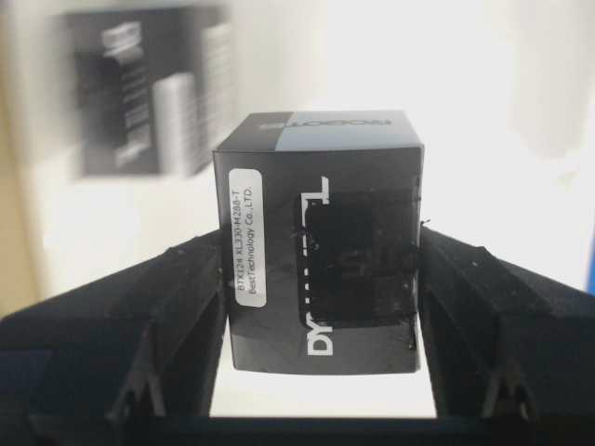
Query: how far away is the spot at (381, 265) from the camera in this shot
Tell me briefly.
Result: 13.0cm, roughly.
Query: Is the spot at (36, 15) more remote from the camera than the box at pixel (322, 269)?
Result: Yep
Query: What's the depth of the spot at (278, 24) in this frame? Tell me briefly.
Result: 24.3cm from the camera.
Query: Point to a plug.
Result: No plug in view, so I can't say.
